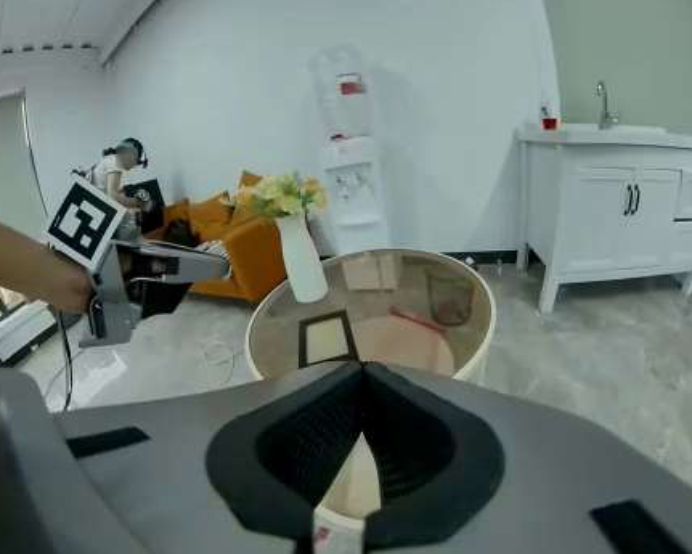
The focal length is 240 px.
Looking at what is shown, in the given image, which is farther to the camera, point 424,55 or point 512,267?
point 512,267

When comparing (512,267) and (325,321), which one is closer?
(325,321)

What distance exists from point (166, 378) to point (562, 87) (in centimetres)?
254.7

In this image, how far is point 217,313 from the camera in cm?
154.2

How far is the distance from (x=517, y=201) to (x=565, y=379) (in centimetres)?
94.8

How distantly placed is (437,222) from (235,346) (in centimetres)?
133.3

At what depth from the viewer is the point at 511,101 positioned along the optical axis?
2.852ft

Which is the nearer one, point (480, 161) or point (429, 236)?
point (480, 161)

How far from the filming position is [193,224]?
1.856m

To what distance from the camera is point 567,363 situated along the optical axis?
682 mm

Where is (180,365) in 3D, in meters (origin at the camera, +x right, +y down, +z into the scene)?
(-0.875, 0.487, 1.158)

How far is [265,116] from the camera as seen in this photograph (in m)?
1.380

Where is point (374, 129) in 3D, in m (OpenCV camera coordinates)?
(0.144, -0.770, 1.115)

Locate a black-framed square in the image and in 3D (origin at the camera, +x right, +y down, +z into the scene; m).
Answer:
[325, 342], at (-0.044, 0.138, 0.507)

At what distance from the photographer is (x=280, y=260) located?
4.756ft

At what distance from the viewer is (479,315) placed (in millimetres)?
473

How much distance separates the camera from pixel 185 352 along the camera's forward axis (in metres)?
1.244

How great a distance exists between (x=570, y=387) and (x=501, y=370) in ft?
0.835
